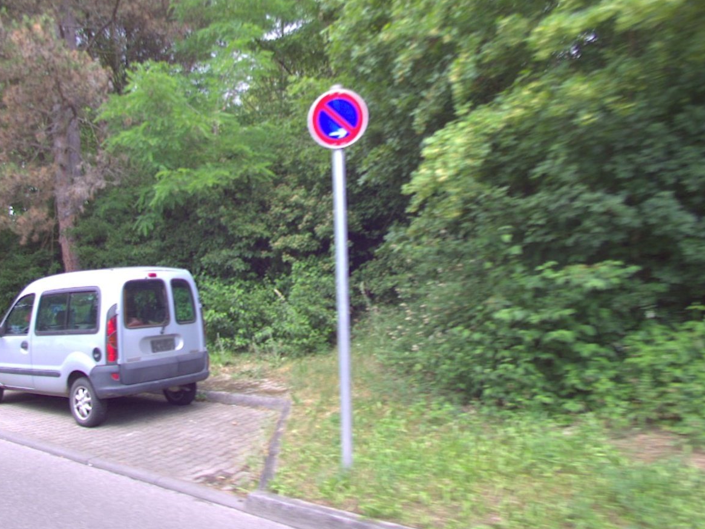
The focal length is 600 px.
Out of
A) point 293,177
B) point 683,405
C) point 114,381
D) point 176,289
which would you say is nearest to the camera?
point 683,405

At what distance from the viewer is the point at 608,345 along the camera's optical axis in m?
5.15

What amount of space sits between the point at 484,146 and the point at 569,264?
114cm

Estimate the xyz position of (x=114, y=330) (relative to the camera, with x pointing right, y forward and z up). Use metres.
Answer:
(-2.60, 6.25, -0.69)

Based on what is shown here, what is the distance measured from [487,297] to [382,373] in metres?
1.85

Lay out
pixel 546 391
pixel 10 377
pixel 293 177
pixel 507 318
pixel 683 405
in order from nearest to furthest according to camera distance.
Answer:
1. pixel 683 405
2. pixel 546 391
3. pixel 507 318
4. pixel 10 377
5. pixel 293 177

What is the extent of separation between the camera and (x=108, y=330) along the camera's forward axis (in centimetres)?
629

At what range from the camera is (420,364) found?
299 inches

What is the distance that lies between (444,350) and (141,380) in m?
3.41

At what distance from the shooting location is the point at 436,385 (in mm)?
6680

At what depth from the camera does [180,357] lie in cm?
694

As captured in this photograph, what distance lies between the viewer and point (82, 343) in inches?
255

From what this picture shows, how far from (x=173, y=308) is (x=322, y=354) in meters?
3.17

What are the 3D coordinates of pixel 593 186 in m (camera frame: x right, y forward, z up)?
(1.86, 5.17, 0.58)

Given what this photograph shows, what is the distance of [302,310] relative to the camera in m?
10.1

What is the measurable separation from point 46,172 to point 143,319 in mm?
6796

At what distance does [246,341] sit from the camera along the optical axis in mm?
10580

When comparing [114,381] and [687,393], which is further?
[114,381]

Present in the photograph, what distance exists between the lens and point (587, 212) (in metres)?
4.79

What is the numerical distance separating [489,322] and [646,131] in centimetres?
238

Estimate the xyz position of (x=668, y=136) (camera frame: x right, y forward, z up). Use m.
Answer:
(2.12, 4.58, 0.84)

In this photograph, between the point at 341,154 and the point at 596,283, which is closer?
the point at 341,154

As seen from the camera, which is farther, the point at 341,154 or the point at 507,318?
the point at 507,318
